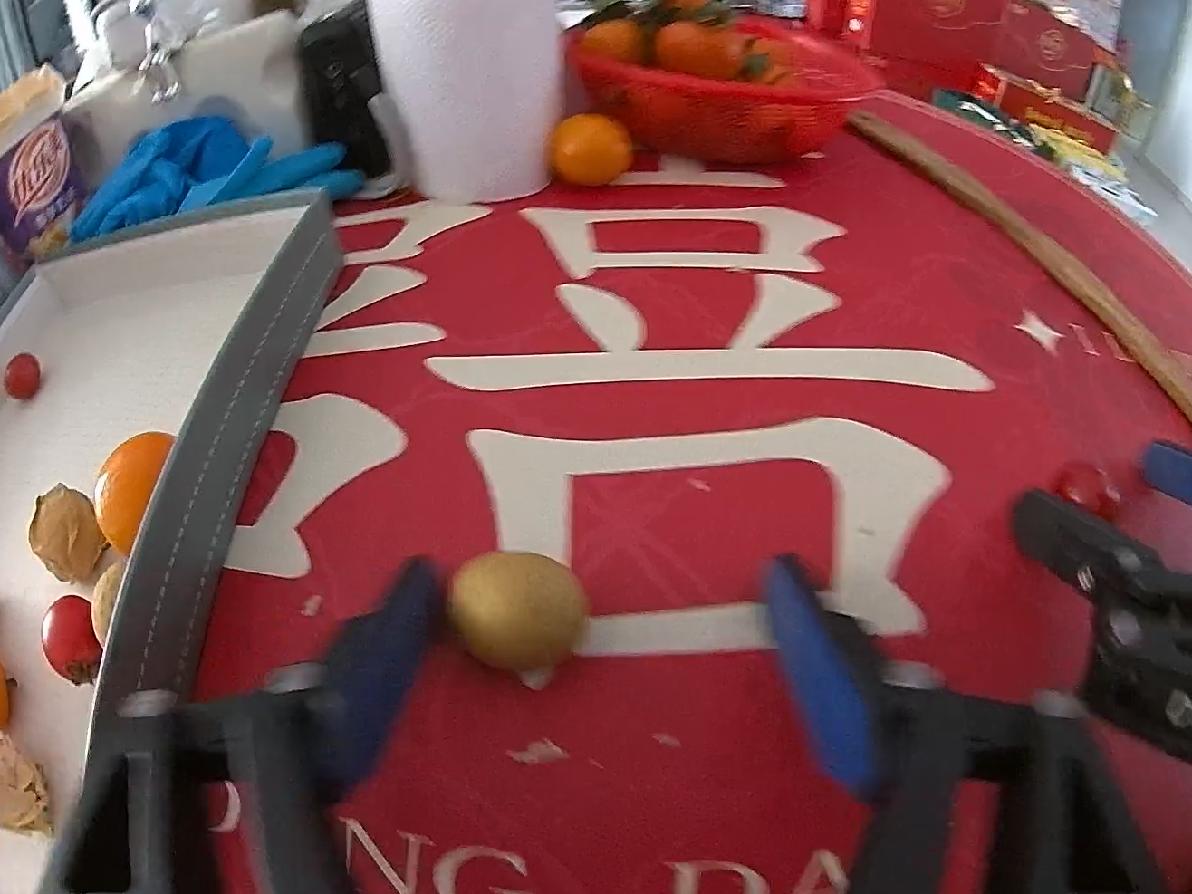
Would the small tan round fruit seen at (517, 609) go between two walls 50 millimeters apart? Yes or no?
Yes
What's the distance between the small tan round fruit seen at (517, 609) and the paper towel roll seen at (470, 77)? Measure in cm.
18.9 centimeters
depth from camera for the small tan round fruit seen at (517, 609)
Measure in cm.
9.7 centimeters
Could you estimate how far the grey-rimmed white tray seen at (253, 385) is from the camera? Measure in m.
0.135 meters
